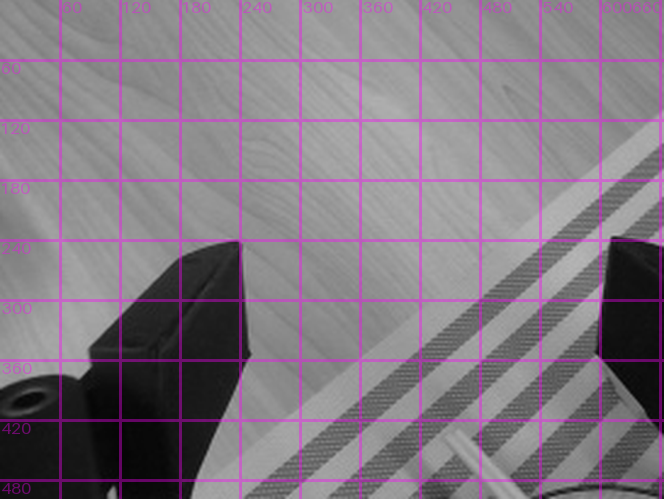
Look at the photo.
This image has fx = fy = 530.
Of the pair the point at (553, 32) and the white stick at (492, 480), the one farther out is the point at (553, 32).
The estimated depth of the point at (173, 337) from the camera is 72 millimeters.
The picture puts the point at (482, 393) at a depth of 244 millimeters.
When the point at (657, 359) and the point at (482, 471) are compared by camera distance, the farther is the point at (482, 471).
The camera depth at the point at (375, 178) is 281 millimeters.
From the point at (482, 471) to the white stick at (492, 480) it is 5 millimeters.
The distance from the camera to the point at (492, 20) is 318 millimeters.
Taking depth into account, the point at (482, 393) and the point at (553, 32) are 226 millimeters apart.
